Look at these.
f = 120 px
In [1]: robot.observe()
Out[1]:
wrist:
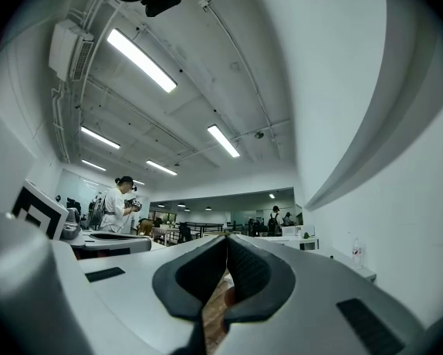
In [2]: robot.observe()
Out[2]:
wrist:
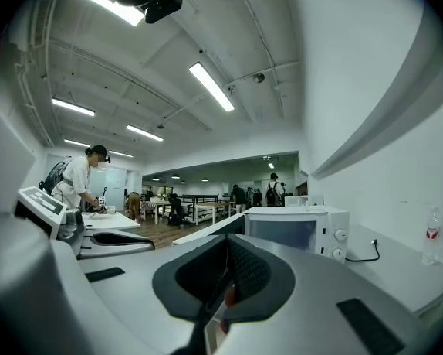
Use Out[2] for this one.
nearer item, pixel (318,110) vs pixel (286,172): Pixel (318,110).
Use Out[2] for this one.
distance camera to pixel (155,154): 5.81 m.
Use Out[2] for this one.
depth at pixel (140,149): 5.78 m.
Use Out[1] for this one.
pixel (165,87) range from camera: 1.32 m.
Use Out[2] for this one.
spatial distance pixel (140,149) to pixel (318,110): 7.45 m.
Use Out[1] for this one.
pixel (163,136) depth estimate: 3.43 m.
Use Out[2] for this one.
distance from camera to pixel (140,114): 3.21 m.
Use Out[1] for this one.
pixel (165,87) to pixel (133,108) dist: 1.58 m.
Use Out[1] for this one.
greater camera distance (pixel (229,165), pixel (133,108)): Pixel (229,165).
